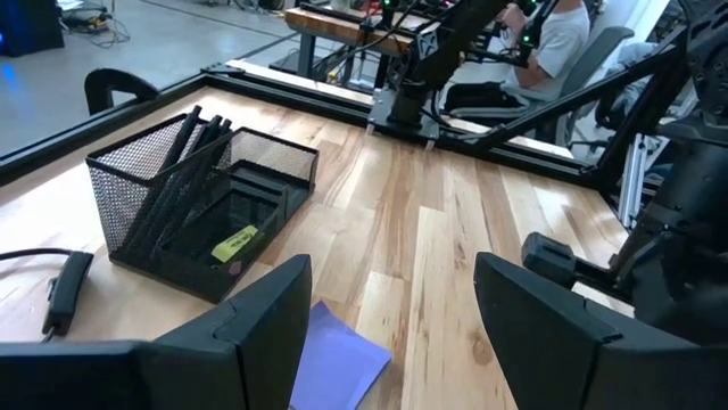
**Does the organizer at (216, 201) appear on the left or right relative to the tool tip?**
left

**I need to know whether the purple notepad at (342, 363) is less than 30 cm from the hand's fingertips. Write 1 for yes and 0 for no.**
1

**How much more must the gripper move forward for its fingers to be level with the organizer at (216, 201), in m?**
0.229

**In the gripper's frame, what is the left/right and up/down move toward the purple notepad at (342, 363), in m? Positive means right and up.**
-0.029, -0.153

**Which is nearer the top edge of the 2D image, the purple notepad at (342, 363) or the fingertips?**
the fingertips

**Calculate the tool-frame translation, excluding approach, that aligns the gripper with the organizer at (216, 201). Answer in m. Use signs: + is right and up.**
-0.151, -0.056

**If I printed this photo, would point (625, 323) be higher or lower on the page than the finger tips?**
lower

